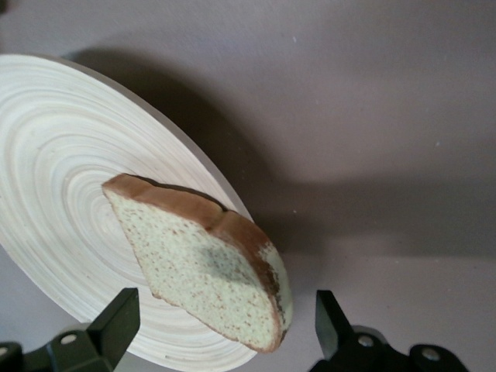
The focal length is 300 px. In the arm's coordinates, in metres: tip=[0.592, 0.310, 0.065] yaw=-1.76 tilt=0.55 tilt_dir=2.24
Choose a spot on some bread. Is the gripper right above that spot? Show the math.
Bread: at (210, 264)
Where the gripper would land: (234, 288)
Gap right in the picture ≈ -0.016 m
Gap up in the picture ≈ 0.010 m
Picture right, in the arm's axes = (cos(yaw), sin(yaw)) = (cos(-1.76), sin(-1.76)) = (-0.188, -0.982)
Picture up, in the arm's axes = (-sin(yaw), cos(yaw)) = (0.982, -0.188)
Move = gap right · picture right + gap up · picture up = -0.016 · (-0.188, -0.982) + 0.010 · (0.982, -0.188) = (0.013, 0.014) m
Target = tip + move = (0.592, 0.310) + (0.013, 0.014) = (0.605, 0.324) m
Distance to move = √(0.013² + 0.014²) = 0.019 m
Lined up (within 0.02 m)? 0.019 < 0.02, so yes
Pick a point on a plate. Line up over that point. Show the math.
Plate: at (63, 194)
Where the gripper would land: (234, 288)
Gap right in the picture ≈ -0.185 m
Gap up in the picture ≈ -0.003 m
Picture right, in the arm's axes = (cos(yaw), sin(yaw)) = (cos(-1.76), sin(-1.76)) = (-0.188, -0.982)
Picture up, in the arm's axes = (-sin(yaw), cos(yaw)) = (0.982, -0.188)
Move = gap right · picture right + gap up · picture up = -0.185 · (-0.188, -0.982) + (-0.003) · (0.982, -0.188) = (0.032, 0.182) m
Target = tip + move = (0.592, 0.310) + (0.032, 0.182) = (0.624, 0.492) m
Distance to move = √(0.032² + 0.182²) = 0.185 m
Lined up already (within 0.02 m)? 0.185 ≥ 0.02, so no
